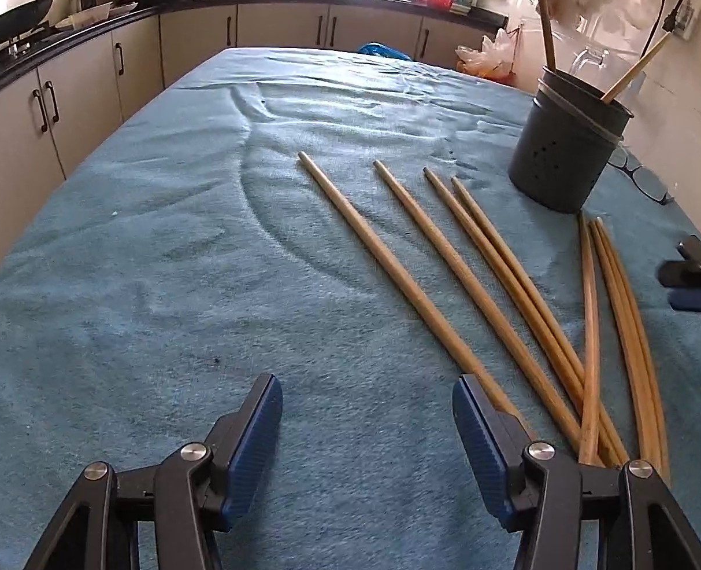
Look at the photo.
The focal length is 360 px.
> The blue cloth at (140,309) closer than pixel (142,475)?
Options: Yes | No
No
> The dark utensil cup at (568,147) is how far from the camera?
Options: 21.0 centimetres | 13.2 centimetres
21.0 centimetres
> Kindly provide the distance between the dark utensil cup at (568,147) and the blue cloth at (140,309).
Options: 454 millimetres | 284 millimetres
284 millimetres
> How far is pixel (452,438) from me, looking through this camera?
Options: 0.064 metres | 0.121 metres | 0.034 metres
0.121 metres
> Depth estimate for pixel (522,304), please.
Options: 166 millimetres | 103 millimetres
166 millimetres
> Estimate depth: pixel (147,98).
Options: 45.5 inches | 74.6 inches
45.5 inches
